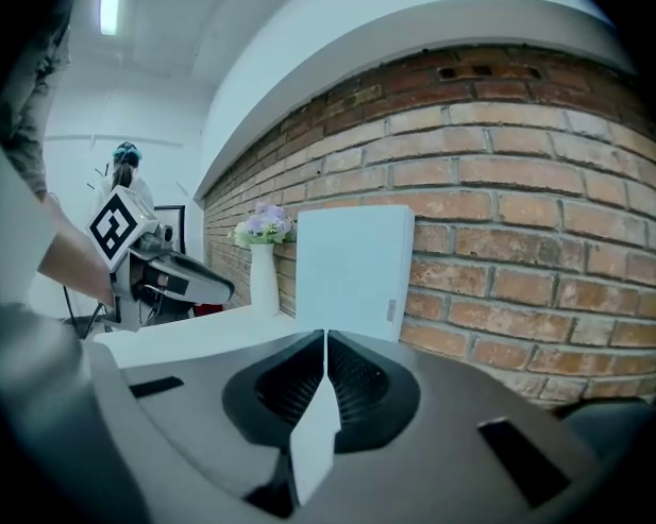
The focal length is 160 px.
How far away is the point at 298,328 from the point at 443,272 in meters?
0.36

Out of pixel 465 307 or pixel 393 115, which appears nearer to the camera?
pixel 465 307

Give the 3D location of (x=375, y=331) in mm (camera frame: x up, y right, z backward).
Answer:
(-121, 83, -264)

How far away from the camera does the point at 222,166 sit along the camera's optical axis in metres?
0.81

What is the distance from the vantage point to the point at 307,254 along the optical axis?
35.6cm

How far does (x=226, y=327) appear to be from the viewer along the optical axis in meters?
0.41

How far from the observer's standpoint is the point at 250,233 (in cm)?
43.4

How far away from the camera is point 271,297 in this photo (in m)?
0.51

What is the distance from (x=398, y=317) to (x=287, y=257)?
1.237 ft

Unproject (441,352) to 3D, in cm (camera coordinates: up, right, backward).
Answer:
(-17.1, 21.2, -24.5)

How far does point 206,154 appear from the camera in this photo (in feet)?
3.06

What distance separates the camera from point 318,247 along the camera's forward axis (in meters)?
0.33

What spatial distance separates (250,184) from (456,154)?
80.8 cm

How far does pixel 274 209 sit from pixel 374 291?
1.053 feet

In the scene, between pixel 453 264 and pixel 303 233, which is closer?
pixel 453 264

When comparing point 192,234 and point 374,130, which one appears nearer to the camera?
point 374,130

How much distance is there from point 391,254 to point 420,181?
0.504 ft

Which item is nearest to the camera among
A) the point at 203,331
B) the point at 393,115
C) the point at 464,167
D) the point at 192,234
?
the point at 464,167

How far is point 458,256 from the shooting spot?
224mm

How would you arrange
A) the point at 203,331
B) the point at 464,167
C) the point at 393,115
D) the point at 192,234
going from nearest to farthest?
the point at 464,167, the point at 393,115, the point at 203,331, the point at 192,234

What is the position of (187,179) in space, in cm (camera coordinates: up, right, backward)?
(103.5, -178.5, -150.2)

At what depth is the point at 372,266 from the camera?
0.26 meters

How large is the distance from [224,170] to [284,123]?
692 mm
